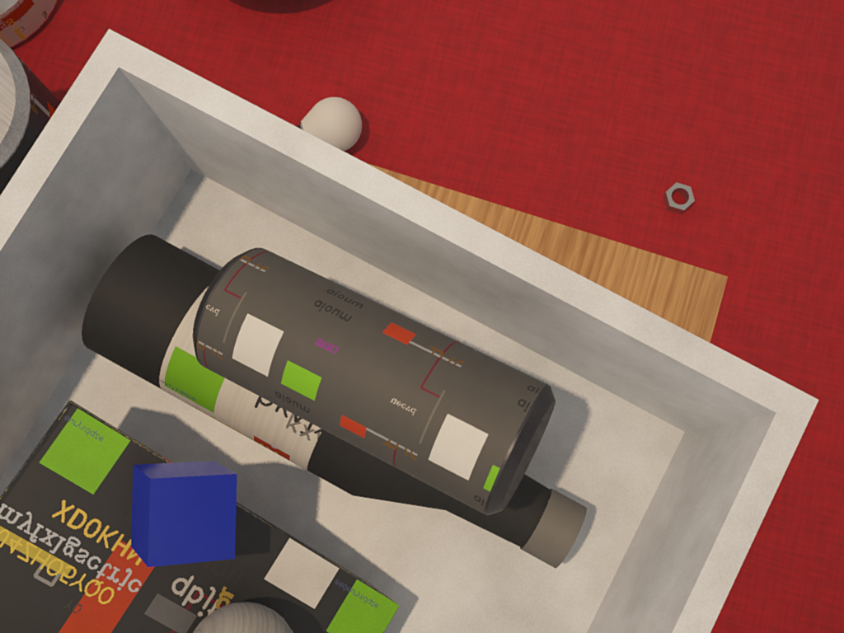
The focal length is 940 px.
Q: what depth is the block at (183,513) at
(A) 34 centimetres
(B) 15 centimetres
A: (A) 34 centimetres
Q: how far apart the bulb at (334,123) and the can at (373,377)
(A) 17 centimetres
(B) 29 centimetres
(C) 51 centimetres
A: (A) 17 centimetres
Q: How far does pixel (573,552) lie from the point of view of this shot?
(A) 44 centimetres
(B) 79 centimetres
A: (A) 44 centimetres
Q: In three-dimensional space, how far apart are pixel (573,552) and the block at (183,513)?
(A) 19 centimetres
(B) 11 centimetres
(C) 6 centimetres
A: (A) 19 centimetres
